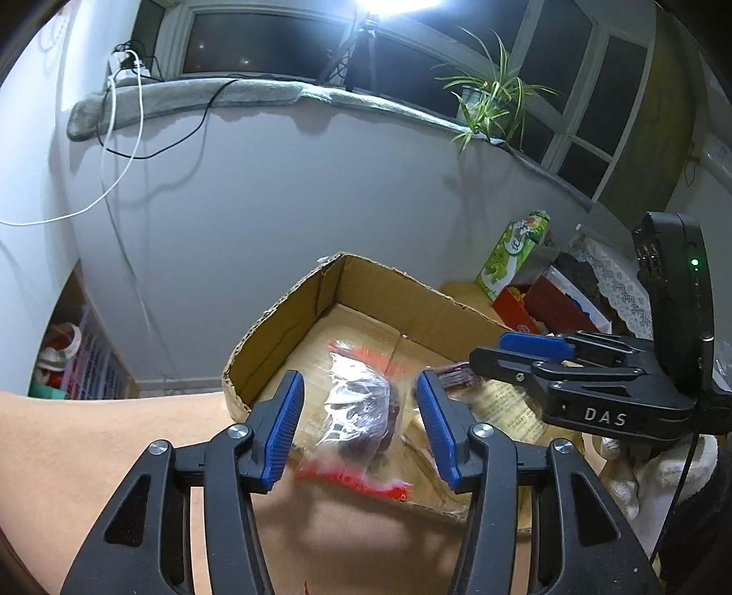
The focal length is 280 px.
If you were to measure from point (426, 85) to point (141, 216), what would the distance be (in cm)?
128.0

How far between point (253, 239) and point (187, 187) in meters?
0.17

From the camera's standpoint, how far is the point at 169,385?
0.73m

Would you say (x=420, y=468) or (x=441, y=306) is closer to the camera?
(x=420, y=468)

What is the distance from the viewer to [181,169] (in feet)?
1.20

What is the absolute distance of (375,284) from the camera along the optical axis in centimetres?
25.8

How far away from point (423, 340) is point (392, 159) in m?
0.39

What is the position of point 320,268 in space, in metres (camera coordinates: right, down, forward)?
(-0.032, -0.029, 0.223)

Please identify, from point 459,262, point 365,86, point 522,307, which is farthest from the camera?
point 459,262

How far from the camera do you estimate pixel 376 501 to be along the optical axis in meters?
0.16

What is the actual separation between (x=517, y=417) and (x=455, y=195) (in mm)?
554

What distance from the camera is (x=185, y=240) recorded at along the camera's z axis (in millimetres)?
461

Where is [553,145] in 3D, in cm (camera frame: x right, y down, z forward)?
(136.8, -112.8, 140.8)

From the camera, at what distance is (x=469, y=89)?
483 mm

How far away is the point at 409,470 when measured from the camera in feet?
0.59

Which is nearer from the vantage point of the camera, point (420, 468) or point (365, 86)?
point (420, 468)

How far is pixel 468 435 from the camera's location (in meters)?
0.07

